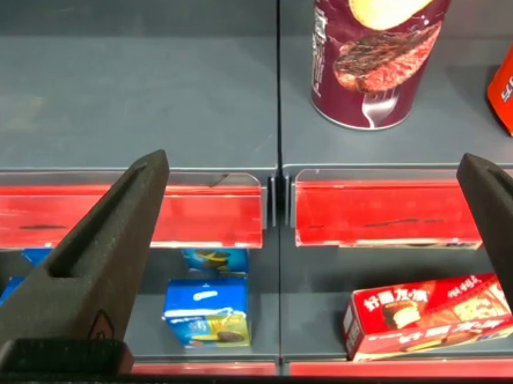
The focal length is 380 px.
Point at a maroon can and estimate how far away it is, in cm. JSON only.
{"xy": [381, 4], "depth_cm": 17.4}
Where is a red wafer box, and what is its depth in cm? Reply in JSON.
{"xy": [438, 314], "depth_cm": 46.1}
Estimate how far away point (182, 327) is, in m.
0.47
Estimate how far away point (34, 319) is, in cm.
6.5
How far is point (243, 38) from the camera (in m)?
0.29
